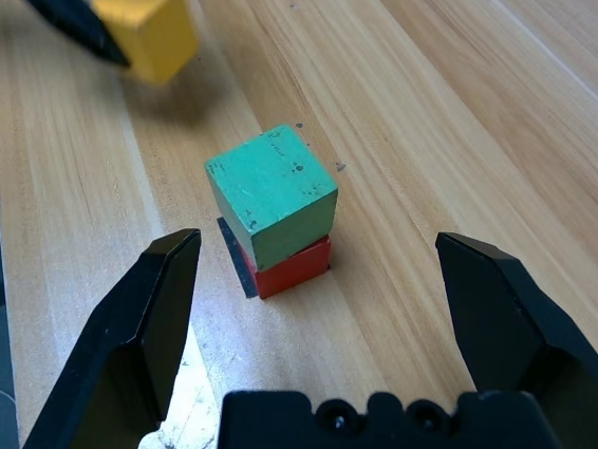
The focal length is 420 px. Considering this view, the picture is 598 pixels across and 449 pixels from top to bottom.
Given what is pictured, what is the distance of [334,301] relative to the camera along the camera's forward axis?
22.4cm

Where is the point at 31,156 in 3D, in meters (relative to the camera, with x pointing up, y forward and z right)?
(0.044, 0.263, -0.174)

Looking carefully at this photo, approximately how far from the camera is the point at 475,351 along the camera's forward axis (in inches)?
4.17

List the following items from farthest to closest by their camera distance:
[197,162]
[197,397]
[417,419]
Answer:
[197,162], [197,397], [417,419]

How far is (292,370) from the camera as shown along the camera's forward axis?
20.6 cm

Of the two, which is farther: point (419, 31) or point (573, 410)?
point (419, 31)

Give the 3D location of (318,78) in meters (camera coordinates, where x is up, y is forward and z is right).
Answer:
(0.106, 0.304, 0.014)

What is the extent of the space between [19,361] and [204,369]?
94mm

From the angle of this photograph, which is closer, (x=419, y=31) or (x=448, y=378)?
(x=448, y=378)

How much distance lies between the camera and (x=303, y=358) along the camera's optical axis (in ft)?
0.69

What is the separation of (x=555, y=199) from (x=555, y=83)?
0.10 m

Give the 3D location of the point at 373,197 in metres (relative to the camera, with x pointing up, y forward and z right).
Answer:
(0.017, 0.256, 0.045)

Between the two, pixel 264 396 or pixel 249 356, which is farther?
pixel 249 356

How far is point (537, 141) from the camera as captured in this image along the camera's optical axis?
10.93 inches

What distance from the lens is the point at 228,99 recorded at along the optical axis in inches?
11.52

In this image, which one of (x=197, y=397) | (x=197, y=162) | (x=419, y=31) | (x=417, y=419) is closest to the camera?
(x=417, y=419)

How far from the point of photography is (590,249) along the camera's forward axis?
239 millimetres

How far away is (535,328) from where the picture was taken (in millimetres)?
83

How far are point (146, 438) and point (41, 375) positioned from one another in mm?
63

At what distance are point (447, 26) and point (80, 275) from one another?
0.32 meters

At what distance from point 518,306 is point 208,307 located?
0.16 metres

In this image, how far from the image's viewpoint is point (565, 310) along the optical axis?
222 millimetres

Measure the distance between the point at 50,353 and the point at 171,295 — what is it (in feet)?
0.50
